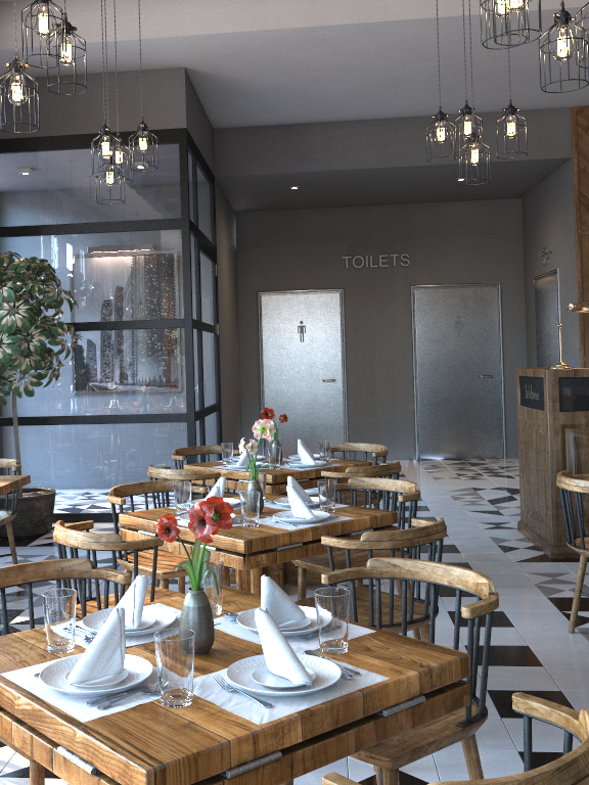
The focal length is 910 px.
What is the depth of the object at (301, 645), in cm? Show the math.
Edges: (194, 691), (386, 678)
Physical span ≈ 38.8 cm
Apparent span = √((386 - 194)² + (691 - 678)²) = 192 px
Distance = focal length · physical span / apparent span = 910 · 38.8 / 192 = 183.9 cm
